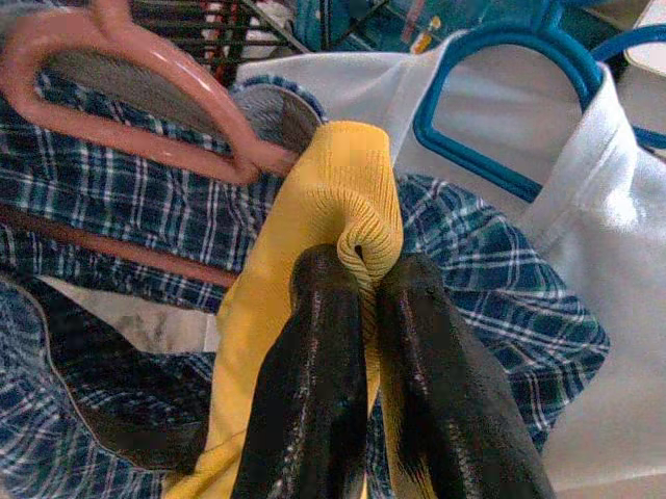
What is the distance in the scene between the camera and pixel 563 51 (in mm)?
164

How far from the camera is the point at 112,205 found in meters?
0.160

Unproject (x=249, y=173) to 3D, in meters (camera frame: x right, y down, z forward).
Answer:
(-0.025, -0.022, 0.122)

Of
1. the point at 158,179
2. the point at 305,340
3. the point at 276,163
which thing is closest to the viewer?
the point at 305,340

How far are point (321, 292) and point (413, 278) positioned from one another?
0.059ft

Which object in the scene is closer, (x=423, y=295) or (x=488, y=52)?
(x=423, y=295)

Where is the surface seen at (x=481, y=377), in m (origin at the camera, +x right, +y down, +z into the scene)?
(0.021, 0.019, 0.061)

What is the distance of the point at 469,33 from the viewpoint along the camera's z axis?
184mm

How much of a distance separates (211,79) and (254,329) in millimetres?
68

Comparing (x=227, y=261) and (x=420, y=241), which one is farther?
(x=227, y=261)

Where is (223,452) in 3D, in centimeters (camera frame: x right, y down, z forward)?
(-3.6, 6.5, 13.3)

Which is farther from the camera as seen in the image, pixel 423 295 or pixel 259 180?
pixel 259 180

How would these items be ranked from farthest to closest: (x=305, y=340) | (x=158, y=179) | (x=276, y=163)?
(x=158, y=179), (x=276, y=163), (x=305, y=340)

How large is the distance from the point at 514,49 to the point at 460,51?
0.023 meters

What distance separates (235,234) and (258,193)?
0.029 m

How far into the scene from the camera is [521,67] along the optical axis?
184 mm

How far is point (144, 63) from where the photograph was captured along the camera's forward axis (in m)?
0.107

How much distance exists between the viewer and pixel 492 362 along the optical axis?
6.6cm

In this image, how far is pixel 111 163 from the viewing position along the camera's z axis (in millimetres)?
147

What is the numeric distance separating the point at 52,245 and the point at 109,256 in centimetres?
2.4

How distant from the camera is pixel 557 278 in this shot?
0.155 metres

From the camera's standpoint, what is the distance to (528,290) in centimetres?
15.0

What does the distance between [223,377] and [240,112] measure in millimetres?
76
